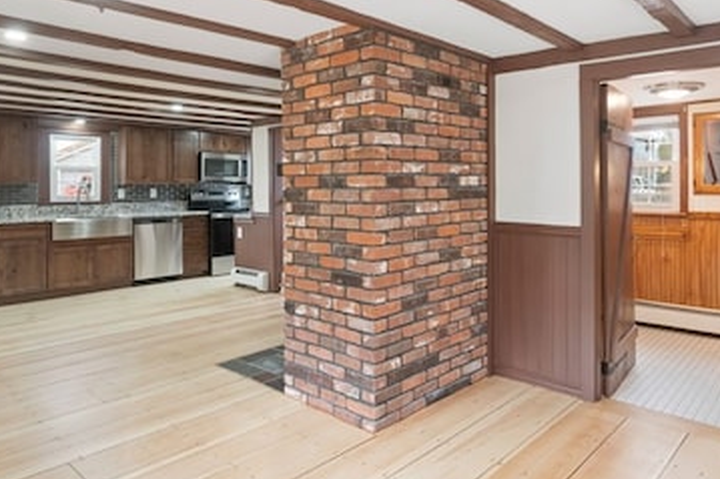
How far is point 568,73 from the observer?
126 inches

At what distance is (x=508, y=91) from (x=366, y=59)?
1187 millimetres

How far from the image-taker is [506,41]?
10.0ft

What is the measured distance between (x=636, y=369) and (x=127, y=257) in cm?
602

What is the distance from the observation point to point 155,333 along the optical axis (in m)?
5.02

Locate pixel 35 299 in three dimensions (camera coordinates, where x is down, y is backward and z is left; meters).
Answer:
(0.65, -6.50, 3.70)

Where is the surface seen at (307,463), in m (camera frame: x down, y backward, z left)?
(1.05, -2.69, 0.24)

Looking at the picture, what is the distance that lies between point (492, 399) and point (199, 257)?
220 inches

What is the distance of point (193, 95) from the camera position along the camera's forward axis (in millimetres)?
5054

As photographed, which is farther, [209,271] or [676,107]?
[209,271]

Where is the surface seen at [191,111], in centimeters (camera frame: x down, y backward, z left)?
(-150, -617, 192)

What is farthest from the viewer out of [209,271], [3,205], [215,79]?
[209,271]

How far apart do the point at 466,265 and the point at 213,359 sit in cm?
207

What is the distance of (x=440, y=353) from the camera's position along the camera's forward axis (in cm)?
336

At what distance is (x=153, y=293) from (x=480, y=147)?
4.83 metres

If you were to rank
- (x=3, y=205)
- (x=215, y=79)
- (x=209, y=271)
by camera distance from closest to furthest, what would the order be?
(x=215, y=79)
(x=3, y=205)
(x=209, y=271)

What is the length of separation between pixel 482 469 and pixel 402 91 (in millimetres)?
1959

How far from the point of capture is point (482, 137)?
3.56m

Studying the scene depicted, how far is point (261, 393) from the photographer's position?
355 cm

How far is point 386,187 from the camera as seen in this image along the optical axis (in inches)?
114

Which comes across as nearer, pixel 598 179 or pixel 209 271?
pixel 598 179

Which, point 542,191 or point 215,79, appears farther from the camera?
point 215,79

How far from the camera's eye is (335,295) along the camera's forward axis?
3.10 meters
